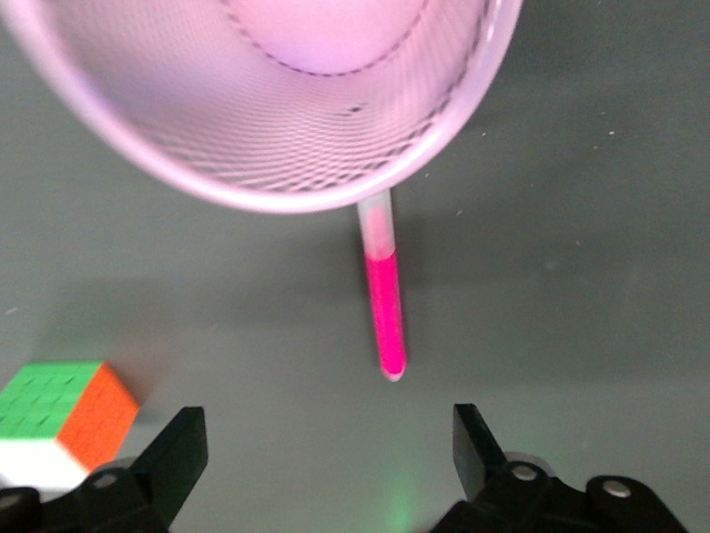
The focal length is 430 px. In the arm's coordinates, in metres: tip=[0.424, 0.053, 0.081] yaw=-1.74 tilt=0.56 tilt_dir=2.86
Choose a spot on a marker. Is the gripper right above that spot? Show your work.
Marker: pixel (386, 314)
Spot straight below the gripper: (350, 281)
Error right in the picture ≈ 0.021 m
Error up in the picture ≈ -0.017 m
Picture right, in the arm's axes = (cos(yaw), sin(yaw)) = (cos(-1.74), sin(-1.74)) = (-0.168, -0.986)
Picture up, in the arm's axes = (-sin(yaw), cos(yaw)) = (0.986, -0.168)
Move = error right · picture right + error up · picture up = 0.021 · (-0.168, -0.986) + (-0.017) · (0.986, -0.168) = (-0.020, -0.018) m
New position = tip + move = (0.424, 0.053) + (-0.020, -0.018) = (0.404, 0.035) m
Length of the move = √((-0.020)² + (-0.018)²) = 0.027 m
Lined up (within 0.02 m)? 0.027 ≥ 0.02, so no
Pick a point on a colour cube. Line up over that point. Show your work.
Colour cube: pixel (66, 422)
Spot straight below the gripper: (350, 281)
Error right in the picture ≈ -0.175 m
Error up in the picture ≈ -0.083 m
Picture right, in the arm's axes = (cos(yaw), sin(yaw)) = (cos(-1.74), sin(-1.74)) = (-0.168, -0.986)
Picture up, in the arm's axes = (-sin(yaw), cos(yaw)) = (0.986, -0.168)
Move = error right · picture right + error up · picture up = -0.175 · (-0.168, -0.986) + (-0.083) · (0.986, -0.168) = (-0.052, 0.186) m
New position = tip + move = (0.424, 0.053) + (-0.052, 0.186) = (0.372, 0.239) m
Length of the move = √((-0.052)² + 0.186²) = 0.193 m
Lined up before moving (within 0.02 m)? 0.193 ≥ 0.02, so no
